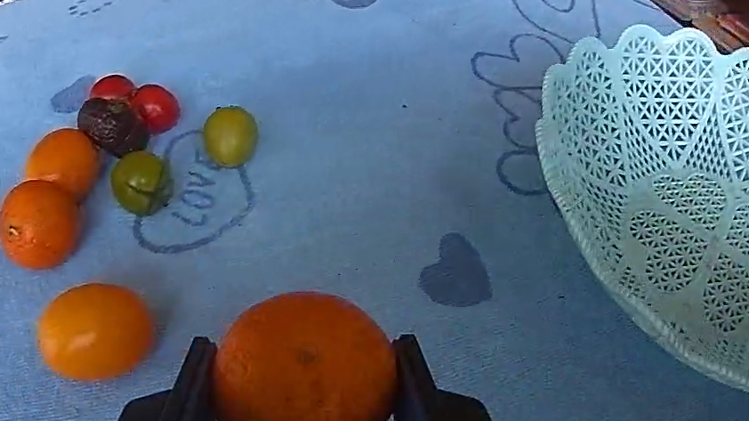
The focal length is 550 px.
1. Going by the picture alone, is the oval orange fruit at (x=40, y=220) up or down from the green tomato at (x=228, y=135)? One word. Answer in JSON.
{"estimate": "down"}
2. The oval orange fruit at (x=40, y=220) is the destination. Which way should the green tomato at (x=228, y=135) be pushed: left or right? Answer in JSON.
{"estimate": "left"}
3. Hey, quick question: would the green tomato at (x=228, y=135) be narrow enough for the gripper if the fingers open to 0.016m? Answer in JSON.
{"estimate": false}
